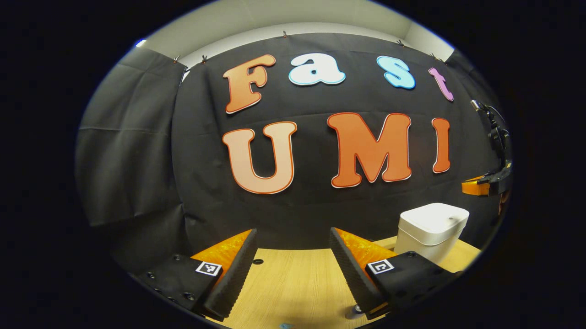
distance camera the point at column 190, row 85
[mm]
603 millimeters

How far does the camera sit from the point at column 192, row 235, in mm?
558 millimeters

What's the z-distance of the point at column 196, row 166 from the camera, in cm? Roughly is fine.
58 centimeters

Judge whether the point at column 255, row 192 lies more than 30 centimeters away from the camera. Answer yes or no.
yes

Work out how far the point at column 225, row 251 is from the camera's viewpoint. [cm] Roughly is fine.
9 centimeters

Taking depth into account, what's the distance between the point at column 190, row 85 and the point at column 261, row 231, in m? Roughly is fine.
1.05 meters

